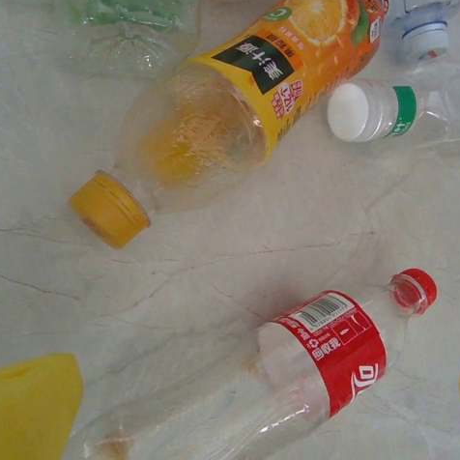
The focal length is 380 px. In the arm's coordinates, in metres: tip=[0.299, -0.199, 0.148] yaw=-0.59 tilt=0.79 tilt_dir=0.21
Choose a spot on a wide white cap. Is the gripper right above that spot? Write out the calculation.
Wide white cap: pixel (425, 42)
Where the gripper would land: (129, 314)
Error right in the picture ≈ 0.202 m
Error up in the picture ≈ 0.192 m
Picture right, in the arm's axes = (cos(yaw), sin(yaw)) = (cos(-0.59), sin(-0.59)) = (0.831, -0.556)
Picture up, in the arm's axes = (-sin(yaw), cos(yaw)) = (0.556, 0.831)
Move = error right · picture right + error up · picture up = 0.202 · (0.831, -0.556) + 0.192 · (0.556, 0.831) = (0.275, 0.047) m
Target = tip + move = (0.299, -0.199) + (0.275, 0.047) = (0.574, -0.152) m
Length of the move = √(0.275² + 0.047²) = 0.279 m
Lined up (within 0.02 m)? 0.279 ≥ 0.02, so no
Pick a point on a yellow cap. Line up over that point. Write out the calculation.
Yellow cap: pixel (103, 204)
Where the gripper would land: (129, 314)
Error right in the picture ≈ -0.023 m
Error up in the picture ≈ 0.050 m
Picture right, in the arm's axes = (cos(yaw), sin(yaw)) = (cos(-0.59), sin(-0.59)) = (0.831, -0.556)
Picture up, in the arm's axes = (-sin(yaw), cos(yaw)) = (0.556, 0.831)
Move = error right · picture right + error up · picture up = -0.023 · (0.831, -0.556) + 0.050 · (0.556, 0.831) = (0.009, 0.054) m
Target = tip + move = (0.299, -0.199) + (0.009, 0.054) = (0.308, -0.145) m
Length of the move = √(0.009² + 0.054²) = 0.055 m
Lined up already (within 0.02 m)? 0.055 ≥ 0.02, so no
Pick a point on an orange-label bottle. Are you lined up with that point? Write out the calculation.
Orange-label bottle: pixel (312, 42)
Where the gripper would land: (129, 314)
Error right in the picture ≈ 0.071 m
Error up in the picture ≈ 0.139 m
Picture right, in the arm's axes = (cos(yaw), sin(yaw)) = (cos(-0.59), sin(-0.59)) = (0.831, -0.556)
Picture up, in the arm's axes = (-sin(yaw), cos(yaw)) = (0.556, 0.831)
Move = error right · picture right + error up · picture up = 0.071 · (0.831, -0.556) + 0.139 · (0.556, 0.831) = (0.136, 0.076) m
Target = tip + move = (0.299, -0.199) + (0.136, 0.076) = (0.435, -0.123) m
Length of the move = √(0.136² + 0.076²) = 0.156 m
Lined up (within 0.02 m)? 0.156 ≥ 0.02, so no
